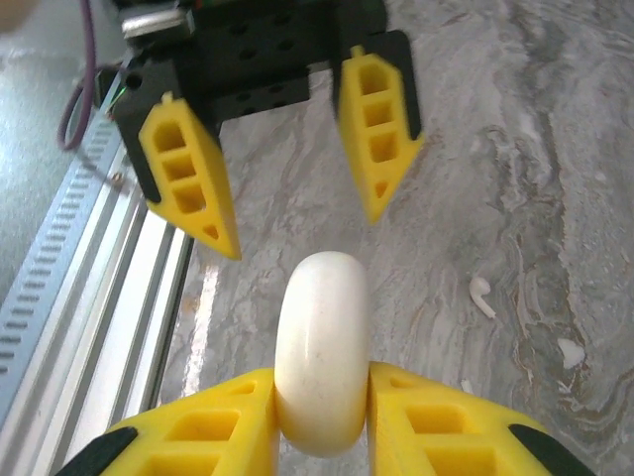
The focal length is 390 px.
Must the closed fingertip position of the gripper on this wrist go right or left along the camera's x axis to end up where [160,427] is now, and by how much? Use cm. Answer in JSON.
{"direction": "left", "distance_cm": 2.8}

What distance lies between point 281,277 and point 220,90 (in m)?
0.169

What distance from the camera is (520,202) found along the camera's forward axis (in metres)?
0.343

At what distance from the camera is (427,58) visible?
1.452 ft

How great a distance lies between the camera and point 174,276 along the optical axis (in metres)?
0.310

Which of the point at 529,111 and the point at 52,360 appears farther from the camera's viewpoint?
the point at 529,111

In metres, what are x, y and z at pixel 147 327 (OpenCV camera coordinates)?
(-0.128, 0.067, 0.289)

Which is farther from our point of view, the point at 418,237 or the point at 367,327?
the point at 418,237

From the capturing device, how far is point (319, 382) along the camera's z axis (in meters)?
0.076

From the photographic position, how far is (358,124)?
0.142 metres

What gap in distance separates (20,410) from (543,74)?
56.8 centimetres

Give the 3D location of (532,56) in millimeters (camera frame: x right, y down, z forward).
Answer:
(248, -211, 444)

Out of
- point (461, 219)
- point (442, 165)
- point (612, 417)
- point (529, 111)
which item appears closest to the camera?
point (612, 417)

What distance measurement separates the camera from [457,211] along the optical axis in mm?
338

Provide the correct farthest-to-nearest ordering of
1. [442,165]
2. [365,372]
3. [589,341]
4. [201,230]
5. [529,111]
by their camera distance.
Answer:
[529,111]
[442,165]
[589,341]
[201,230]
[365,372]

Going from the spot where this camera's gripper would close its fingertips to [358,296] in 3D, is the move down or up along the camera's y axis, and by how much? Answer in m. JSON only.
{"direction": "up", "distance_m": 0.023}

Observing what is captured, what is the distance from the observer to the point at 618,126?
38.8 centimetres

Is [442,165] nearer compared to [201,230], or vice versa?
[201,230]

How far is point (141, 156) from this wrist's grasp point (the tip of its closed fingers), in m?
0.103

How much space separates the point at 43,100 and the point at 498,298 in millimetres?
489

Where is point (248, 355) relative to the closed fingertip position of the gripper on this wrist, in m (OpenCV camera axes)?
(-0.052, 0.049, 0.185)

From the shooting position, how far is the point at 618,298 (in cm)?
29.7

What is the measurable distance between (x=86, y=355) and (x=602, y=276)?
401mm

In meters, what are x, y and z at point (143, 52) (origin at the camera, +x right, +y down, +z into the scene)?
(-0.065, -0.069, 0.143)

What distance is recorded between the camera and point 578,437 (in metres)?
0.251

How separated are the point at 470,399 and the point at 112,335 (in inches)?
11.16

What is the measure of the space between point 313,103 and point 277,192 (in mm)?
119
